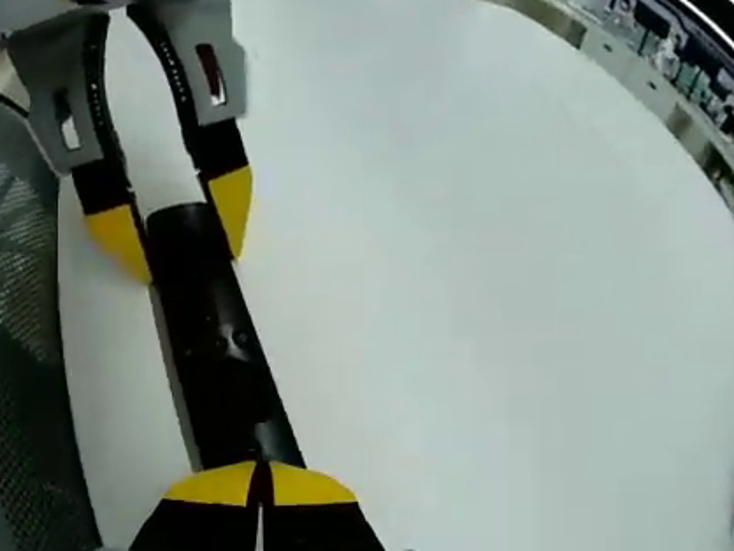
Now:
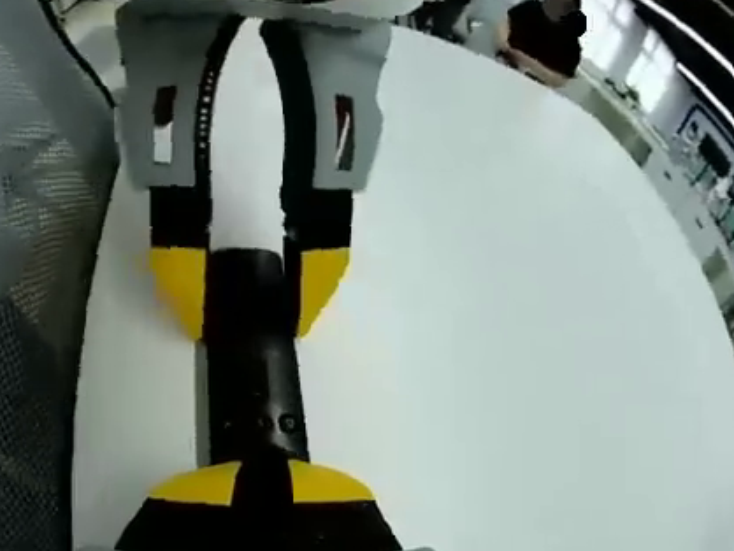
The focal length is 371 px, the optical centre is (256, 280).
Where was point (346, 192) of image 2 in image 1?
[230, 120]
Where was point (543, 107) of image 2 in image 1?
[457, 12]
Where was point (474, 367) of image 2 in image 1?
[421, 246]
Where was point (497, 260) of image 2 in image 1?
[424, 150]
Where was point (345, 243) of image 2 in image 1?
[243, 162]
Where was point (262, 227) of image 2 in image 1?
[181, 181]
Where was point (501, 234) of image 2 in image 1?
[424, 127]
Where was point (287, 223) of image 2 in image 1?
[196, 167]
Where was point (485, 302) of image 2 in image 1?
[418, 188]
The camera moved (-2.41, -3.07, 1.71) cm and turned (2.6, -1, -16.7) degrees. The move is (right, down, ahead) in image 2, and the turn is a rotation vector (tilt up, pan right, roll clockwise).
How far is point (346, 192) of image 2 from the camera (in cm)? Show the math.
In image 1: (230, 120)
Lens distortion: too large to triangulate
Depth: about 14.0 cm
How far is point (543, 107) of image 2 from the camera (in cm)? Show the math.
In image 1: (457, 12)
Lens distortion: too large to triangulate
Depth: about 50.4 cm
